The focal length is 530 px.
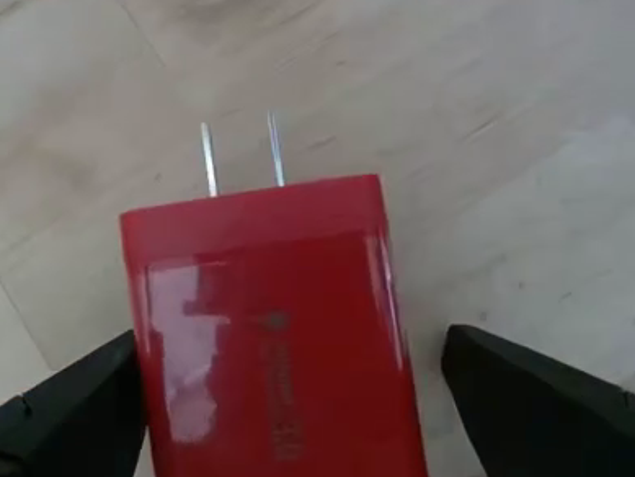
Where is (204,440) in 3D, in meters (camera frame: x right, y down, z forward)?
(-0.018, 0.031, 0.080)

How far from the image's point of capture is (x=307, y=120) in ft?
0.358

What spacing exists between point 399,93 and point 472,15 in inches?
0.84

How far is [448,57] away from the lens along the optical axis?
0.364 ft

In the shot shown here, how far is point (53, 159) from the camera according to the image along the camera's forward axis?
0.106m

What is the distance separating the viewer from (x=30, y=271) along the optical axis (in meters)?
0.105

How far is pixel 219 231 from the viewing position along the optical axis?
0.083 metres

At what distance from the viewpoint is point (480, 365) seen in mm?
97

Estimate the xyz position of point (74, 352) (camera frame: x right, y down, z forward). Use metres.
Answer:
(-0.051, 0.024, 0.104)

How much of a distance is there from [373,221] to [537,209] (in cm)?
4.2

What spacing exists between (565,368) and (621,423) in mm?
19

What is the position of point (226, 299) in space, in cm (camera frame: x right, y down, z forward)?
(-1.5, 1.0, 8.2)

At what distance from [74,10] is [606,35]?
10.9 centimetres

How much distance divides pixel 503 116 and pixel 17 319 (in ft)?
0.355

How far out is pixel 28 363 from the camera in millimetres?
104

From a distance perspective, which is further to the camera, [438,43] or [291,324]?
[438,43]

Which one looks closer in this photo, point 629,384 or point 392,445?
point 392,445

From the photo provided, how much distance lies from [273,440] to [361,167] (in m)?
0.056

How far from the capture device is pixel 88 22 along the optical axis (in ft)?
0.355

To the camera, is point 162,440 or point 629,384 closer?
point 162,440

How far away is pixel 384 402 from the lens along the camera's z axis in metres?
0.082
